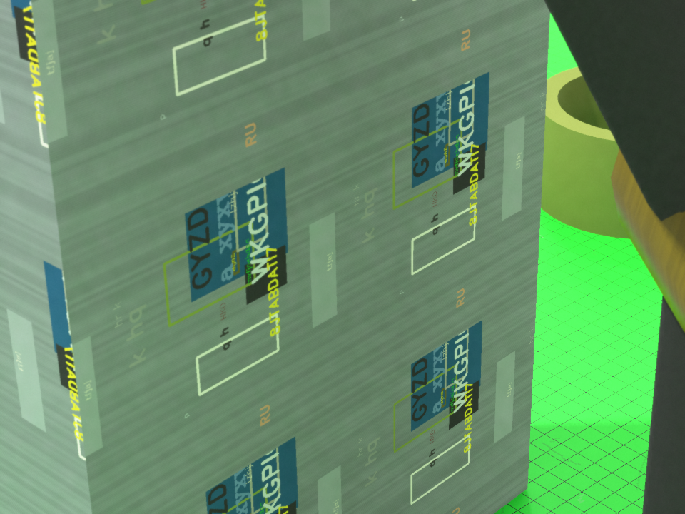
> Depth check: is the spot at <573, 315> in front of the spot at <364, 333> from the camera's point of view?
nope
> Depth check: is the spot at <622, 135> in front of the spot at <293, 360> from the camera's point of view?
yep
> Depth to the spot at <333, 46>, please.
about 16.0 inches
